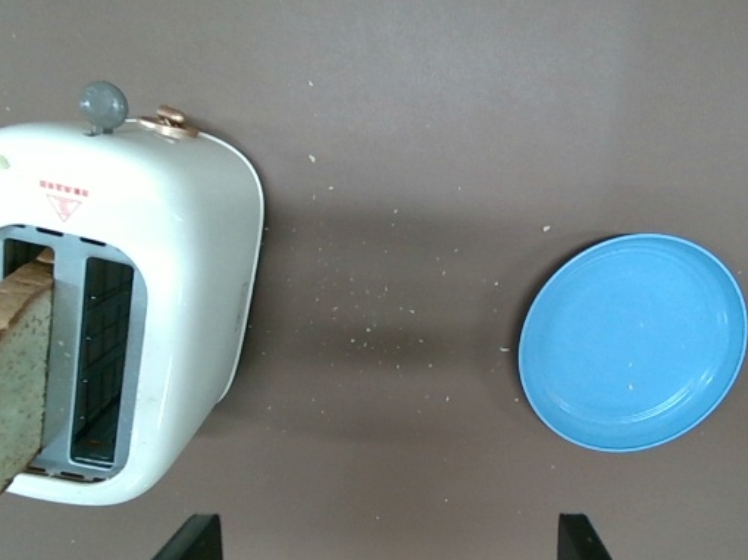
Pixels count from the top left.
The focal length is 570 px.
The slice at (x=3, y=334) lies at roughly 0.267 metres from the camera.
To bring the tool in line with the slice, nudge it left.
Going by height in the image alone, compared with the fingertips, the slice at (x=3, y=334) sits higher.
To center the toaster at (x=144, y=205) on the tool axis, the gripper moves 0.136 metres left and 0.105 metres up.
